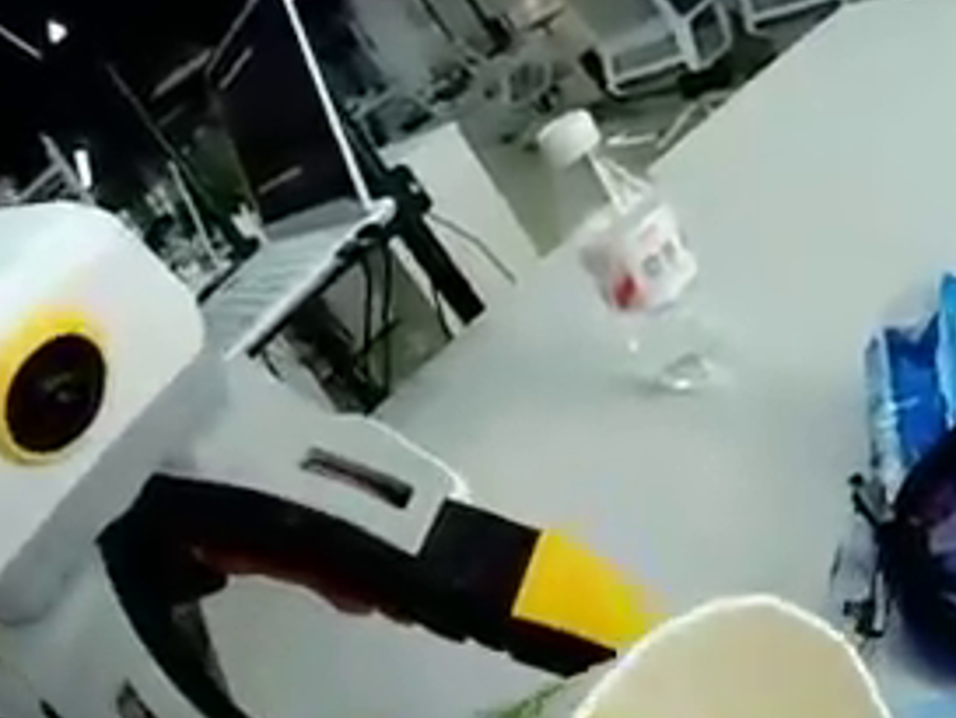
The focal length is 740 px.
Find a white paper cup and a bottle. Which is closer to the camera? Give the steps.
White paper cup: pixel (747, 677), depth ≈ 11.2 cm
Bottle: pixel (614, 222), depth ≈ 38.6 cm
Comparison: 11.2 < 38.6
Closer: white paper cup
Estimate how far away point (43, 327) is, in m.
0.102
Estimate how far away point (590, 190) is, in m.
0.388
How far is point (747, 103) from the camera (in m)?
0.810
